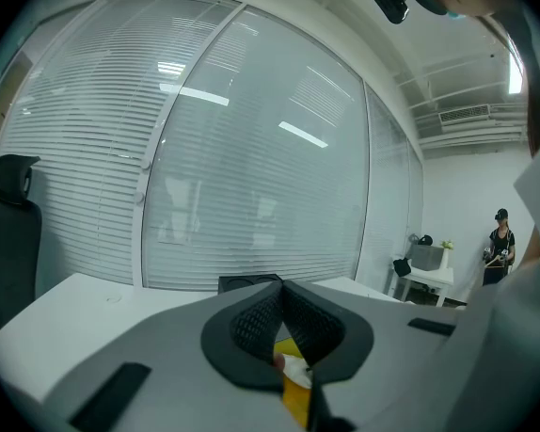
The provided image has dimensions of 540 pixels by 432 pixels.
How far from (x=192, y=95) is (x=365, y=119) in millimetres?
1065

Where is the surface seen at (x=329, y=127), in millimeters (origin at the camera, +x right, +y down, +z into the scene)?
(305, -460, 627)

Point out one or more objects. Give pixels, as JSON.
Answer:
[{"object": "yellow box", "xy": [296, 396]}, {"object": "person", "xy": [496, 244]}, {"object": "paper", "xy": [296, 373]}]

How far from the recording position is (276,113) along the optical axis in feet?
1.66

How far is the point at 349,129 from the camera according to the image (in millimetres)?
692

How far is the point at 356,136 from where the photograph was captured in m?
0.72

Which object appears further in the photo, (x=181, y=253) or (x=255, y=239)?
(x=255, y=239)

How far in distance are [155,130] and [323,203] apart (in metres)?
0.70

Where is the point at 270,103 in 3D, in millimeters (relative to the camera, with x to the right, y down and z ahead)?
(-3, -464, 491)

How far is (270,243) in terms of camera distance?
537mm

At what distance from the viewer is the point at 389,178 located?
36.75 inches

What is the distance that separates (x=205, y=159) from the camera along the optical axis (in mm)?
422

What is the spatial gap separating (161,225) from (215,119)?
391 millimetres

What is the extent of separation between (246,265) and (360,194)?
0.74 m

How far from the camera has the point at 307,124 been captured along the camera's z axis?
1.868 ft

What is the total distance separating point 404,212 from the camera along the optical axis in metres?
1.15

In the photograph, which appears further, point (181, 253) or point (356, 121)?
point (356, 121)

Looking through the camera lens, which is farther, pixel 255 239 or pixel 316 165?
pixel 316 165
